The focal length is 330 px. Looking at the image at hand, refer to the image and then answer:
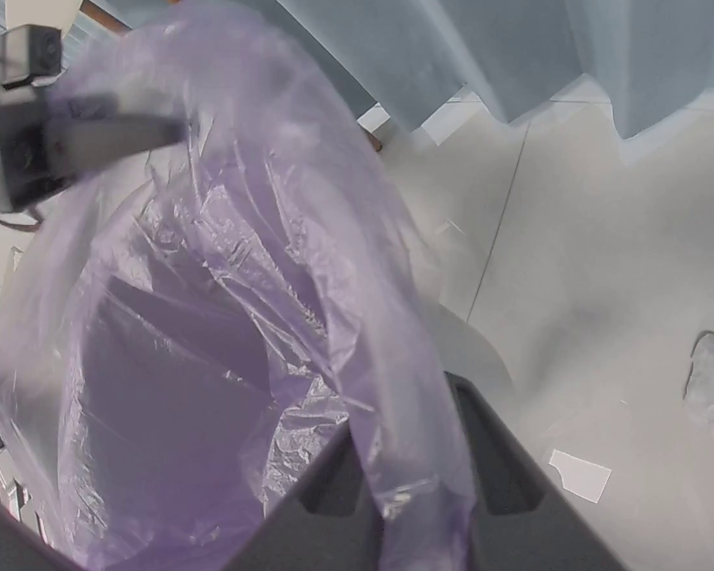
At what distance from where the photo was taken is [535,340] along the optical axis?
1.245ft

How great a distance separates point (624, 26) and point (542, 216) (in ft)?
0.87

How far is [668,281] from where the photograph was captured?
27.6 centimetres

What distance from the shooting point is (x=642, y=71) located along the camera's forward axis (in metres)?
0.21

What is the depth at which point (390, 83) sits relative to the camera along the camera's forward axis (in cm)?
45.8

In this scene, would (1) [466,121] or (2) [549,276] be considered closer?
(2) [549,276]

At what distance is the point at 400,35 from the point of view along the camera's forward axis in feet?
1.28

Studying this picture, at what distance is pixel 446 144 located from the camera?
0.54m

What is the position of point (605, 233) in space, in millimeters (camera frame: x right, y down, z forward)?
(304, -54, 336)

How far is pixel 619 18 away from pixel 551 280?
306mm

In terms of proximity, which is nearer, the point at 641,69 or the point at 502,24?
the point at 641,69

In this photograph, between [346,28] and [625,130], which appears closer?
[625,130]

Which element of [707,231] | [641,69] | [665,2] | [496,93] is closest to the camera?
[665,2]

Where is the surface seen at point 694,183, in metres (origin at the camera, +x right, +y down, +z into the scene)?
(0.403, -0.105, 0.260)

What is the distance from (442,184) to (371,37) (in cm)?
26.2

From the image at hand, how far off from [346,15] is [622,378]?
56.4 centimetres

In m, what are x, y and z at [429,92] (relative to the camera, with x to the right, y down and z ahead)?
(0.113, -0.319, 0.485)

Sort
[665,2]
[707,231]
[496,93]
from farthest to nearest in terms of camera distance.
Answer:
1. [496,93]
2. [707,231]
3. [665,2]

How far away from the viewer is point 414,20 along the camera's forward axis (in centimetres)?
37.4

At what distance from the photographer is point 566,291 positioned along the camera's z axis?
0.36 metres

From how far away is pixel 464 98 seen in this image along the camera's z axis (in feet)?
1.70

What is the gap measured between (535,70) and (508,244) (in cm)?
24.4

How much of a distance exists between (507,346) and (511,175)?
0.820ft
